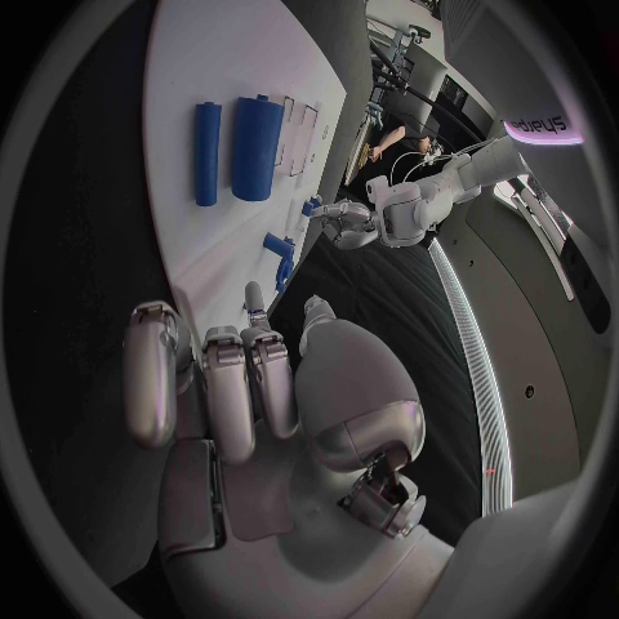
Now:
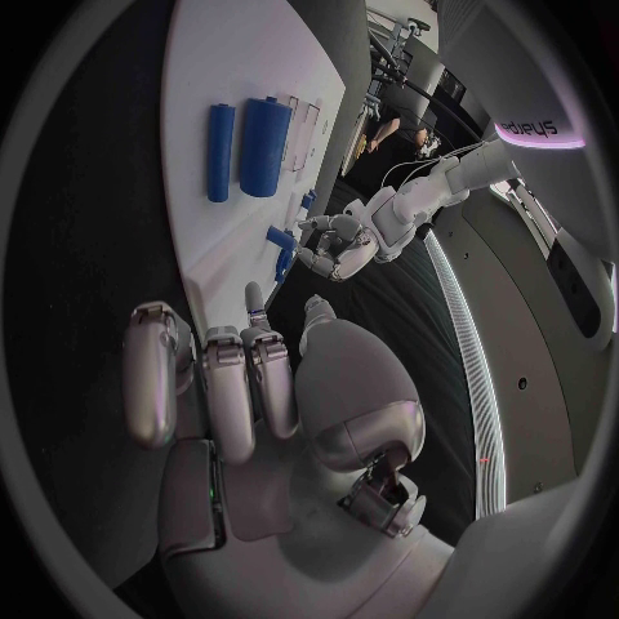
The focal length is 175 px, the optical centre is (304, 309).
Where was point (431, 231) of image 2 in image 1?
[435, 239]
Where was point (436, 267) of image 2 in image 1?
[441, 276]
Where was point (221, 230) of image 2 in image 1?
[212, 236]
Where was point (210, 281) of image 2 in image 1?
[200, 291]
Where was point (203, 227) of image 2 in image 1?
[191, 233]
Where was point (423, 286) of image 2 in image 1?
[428, 296]
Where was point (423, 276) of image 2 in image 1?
[428, 285]
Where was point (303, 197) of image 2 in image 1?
[304, 205]
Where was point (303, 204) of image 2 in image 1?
[304, 212]
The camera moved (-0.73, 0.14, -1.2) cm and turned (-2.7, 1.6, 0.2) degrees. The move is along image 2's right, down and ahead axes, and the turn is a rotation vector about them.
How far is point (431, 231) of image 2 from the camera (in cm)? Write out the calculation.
Same point in image 1: (435, 239)
Lens distortion: too large to triangulate
Depth by eye ≈ 285.0 cm
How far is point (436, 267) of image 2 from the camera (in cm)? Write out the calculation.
Same point in image 1: (441, 276)
Lens distortion: too large to triangulate
Depth by eye ≈ 222.0 cm
